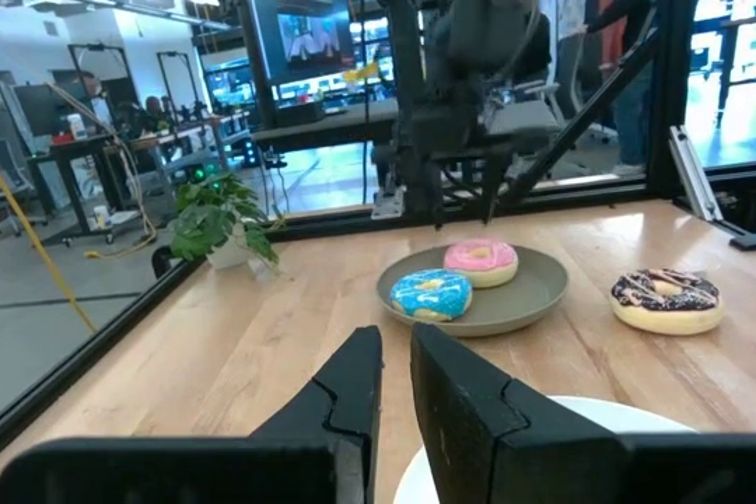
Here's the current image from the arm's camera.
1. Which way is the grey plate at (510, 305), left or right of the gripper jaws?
right
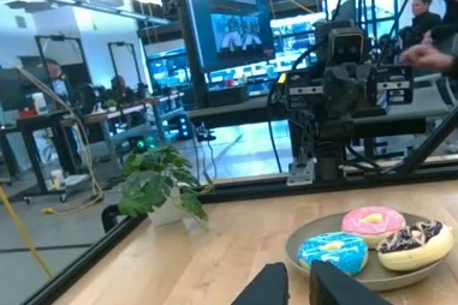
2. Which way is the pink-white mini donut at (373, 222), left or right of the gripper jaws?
right
